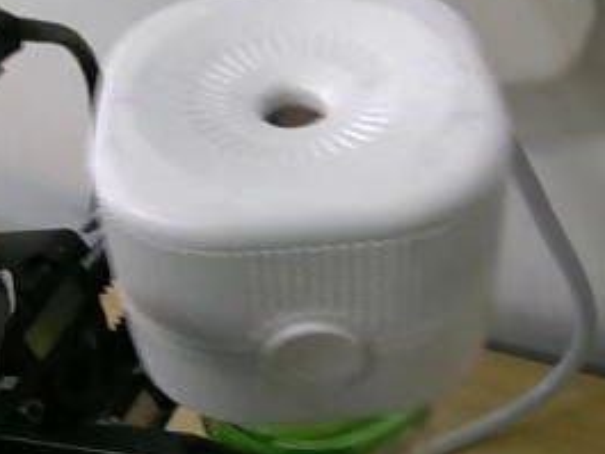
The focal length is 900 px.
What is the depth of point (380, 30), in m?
0.123
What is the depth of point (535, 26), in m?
0.207
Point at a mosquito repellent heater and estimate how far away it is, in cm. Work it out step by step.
Pixel: (300, 192)
Edges: (103, 231), (512, 173)
Size in pixels = sqrt((512 - 103)**2 + (231 - 173)**2) = 413 px
Actual size ~ 5.0 cm
Distance = focal length * actual size / size in pixels = 900 * 5.0 / 413 = 10.9 cm
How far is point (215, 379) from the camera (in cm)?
12.1
